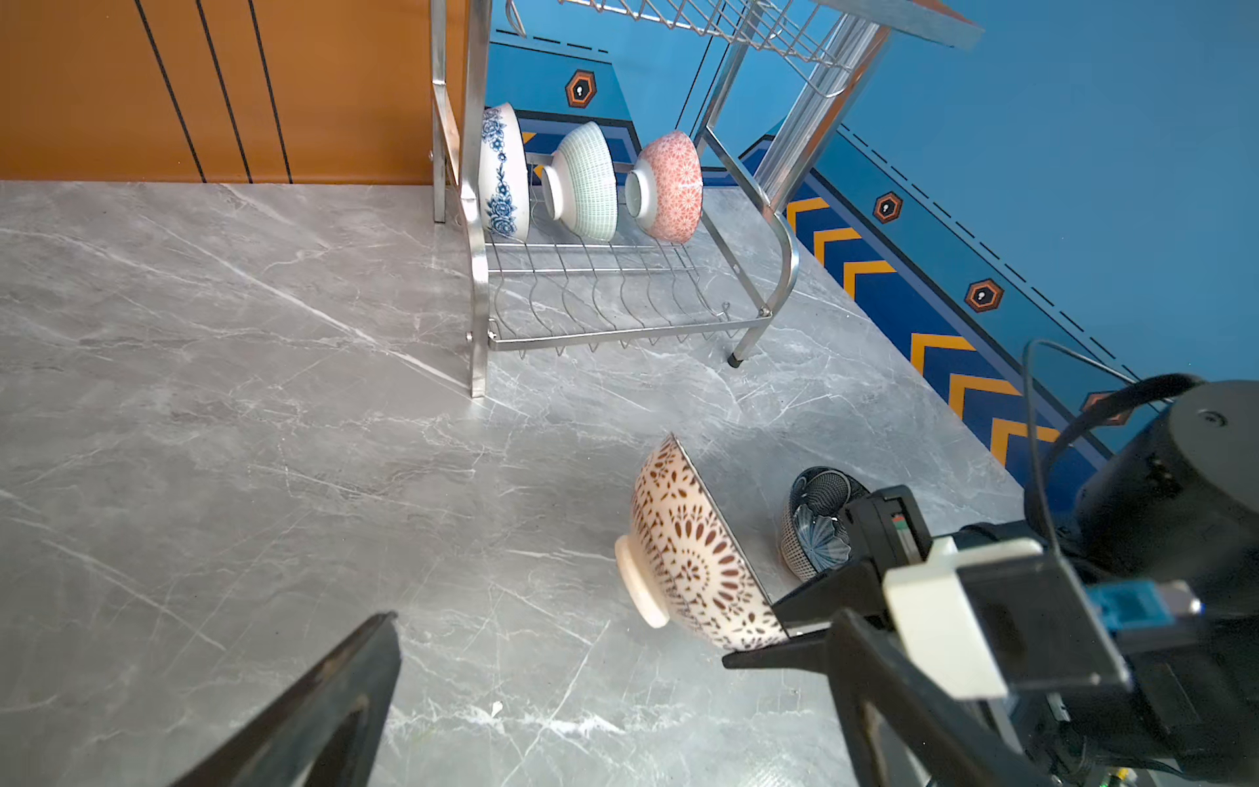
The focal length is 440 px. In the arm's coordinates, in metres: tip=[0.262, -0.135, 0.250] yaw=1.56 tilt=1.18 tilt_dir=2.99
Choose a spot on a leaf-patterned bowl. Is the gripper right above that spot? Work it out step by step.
Leaf-patterned bowl: pixel (688, 578)
Spot straight below the gripper: (486, 726)
Error right in the picture: about 0.065 m
Error up in the picture: about 0.043 m
Picture right, in the arm's axes = (cos(yaw), sin(yaw)) = (cos(1.56), sin(1.56)) = (0.011, 1.000)
Picture up, in the arm's axes = (-sin(yaw), cos(yaw)) = (-1.000, 0.011)
Move = error right * picture right + error up * picture up = 0.065 * (0.011, 1.000) + 0.043 * (-1.000, 0.011) = (-0.042, 0.065) m
Goal = tip + move = (0.262, -0.135) + (-0.042, 0.065) = (0.220, -0.070) m
Distance to move = sqrt((-0.042)^2 + 0.065^2) = 0.077 m
Lined up (within 0.02 m)? 0.077 >= 0.02, so no
